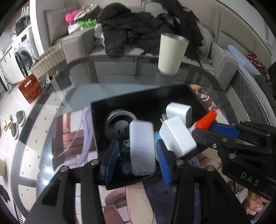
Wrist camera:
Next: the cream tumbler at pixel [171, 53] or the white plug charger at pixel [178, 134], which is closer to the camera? white plug charger
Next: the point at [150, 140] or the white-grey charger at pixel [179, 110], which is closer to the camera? point at [150, 140]
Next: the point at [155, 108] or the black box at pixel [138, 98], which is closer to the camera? black box at pixel [138, 98]
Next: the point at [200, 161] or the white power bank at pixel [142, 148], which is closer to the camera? white power bank at pixel [142, 148]
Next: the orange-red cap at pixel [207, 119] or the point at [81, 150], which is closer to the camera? orange-red cap at pixel [207, 119]
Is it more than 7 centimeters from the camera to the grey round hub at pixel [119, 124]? Yes.
